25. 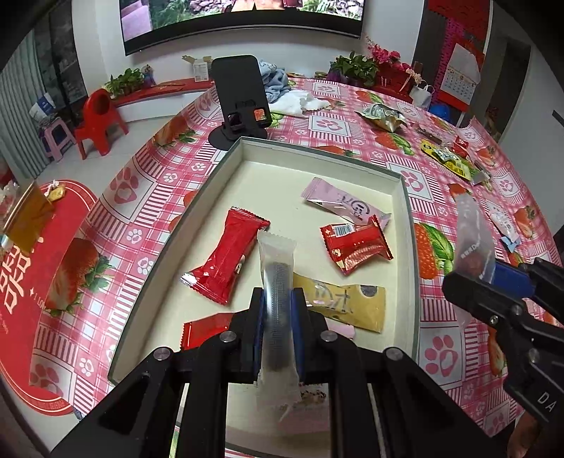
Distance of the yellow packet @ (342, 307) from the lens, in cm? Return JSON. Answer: {"result_cm": 15}
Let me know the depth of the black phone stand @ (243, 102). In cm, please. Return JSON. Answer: {"result_cm": 24}
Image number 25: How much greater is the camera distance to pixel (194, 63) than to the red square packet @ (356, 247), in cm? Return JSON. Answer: {"result_cm": 94}
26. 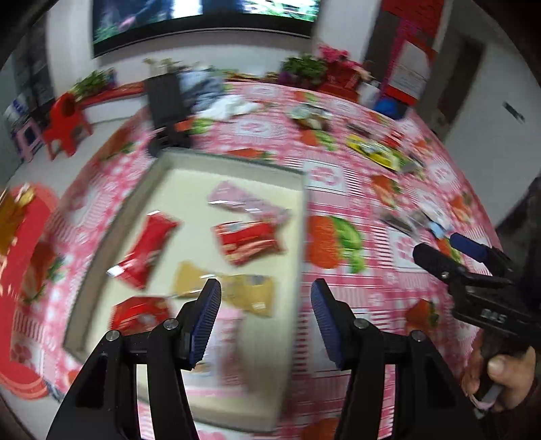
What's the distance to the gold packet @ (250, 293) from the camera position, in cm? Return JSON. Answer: {"result_cm": 19}
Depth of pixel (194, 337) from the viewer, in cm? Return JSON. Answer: {"result_cm": 7}
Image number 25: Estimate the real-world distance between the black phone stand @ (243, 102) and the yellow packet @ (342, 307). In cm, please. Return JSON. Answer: {"result_cm": 26}
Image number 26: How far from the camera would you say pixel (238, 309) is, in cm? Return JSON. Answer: {"result_cm": 18}
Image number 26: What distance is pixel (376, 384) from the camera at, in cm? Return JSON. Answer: {"result_cm": 4}
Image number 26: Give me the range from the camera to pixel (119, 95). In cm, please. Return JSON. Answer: {"result_cm": 110}
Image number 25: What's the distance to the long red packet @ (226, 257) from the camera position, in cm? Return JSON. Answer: {"result_cm": 17}
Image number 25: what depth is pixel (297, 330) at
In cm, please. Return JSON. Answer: {"result_cm": 9}
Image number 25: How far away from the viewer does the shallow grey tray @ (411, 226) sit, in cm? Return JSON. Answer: {"result_cm": 18}
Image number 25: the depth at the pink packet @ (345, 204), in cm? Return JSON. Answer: {"result_cm": 21}
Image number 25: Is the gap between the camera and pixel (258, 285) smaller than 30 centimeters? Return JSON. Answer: {"result": true}
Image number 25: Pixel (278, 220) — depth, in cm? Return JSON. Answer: {"result_cm": 22}
